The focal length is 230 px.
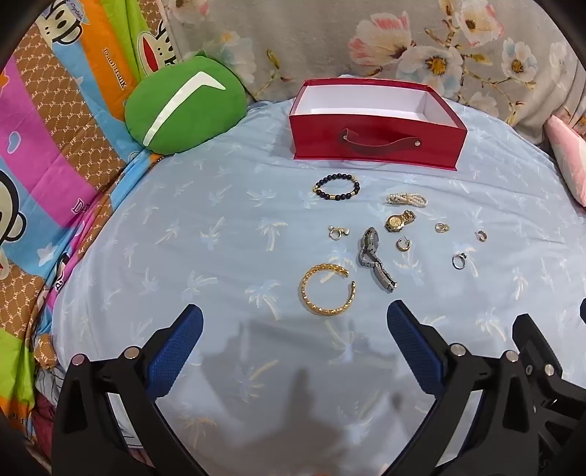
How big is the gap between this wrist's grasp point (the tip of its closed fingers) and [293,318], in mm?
100

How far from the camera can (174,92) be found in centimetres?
44.9

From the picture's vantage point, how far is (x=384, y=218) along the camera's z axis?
0.287 metres

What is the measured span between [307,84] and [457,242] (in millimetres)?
495

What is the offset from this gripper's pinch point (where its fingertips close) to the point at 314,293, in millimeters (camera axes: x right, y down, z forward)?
(23, 24, 104)

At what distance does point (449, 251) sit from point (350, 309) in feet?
0.501

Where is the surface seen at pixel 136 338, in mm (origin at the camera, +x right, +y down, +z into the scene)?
(-199, 128, 215)

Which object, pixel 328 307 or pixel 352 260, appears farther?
pixel 352 260

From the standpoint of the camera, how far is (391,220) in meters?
0.274

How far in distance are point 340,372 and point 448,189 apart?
1.065 ft

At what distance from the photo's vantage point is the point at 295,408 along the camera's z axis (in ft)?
0.526

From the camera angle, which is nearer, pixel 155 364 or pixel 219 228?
pixel 155 364

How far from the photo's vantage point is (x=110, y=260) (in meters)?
0.310

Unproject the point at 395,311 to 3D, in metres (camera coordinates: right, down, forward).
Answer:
(0.051, 0.037, 0.101)

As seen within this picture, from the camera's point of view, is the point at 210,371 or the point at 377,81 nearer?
the point at 210,371

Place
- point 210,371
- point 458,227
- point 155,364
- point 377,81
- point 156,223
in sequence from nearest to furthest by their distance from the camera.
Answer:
point 155,364
point 210,371
point 458,227
point 156,223
point 377,81

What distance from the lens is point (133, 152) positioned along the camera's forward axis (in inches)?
18.48

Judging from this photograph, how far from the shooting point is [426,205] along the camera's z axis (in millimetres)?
292

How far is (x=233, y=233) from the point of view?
30.6cm

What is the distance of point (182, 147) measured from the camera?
52.1cm

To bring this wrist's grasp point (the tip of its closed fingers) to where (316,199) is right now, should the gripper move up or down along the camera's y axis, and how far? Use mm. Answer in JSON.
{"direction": "up", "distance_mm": 91}

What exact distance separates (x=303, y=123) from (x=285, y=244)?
215mm

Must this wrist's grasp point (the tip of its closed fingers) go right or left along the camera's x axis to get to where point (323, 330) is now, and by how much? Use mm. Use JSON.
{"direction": "right", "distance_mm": 31}

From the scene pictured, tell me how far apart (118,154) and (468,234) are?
2.455 ft

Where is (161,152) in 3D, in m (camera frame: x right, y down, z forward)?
(-0.358, -0.232, 0.508)

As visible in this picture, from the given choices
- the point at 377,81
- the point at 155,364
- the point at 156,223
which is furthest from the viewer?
the point at 377,81

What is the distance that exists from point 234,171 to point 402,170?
312 mm
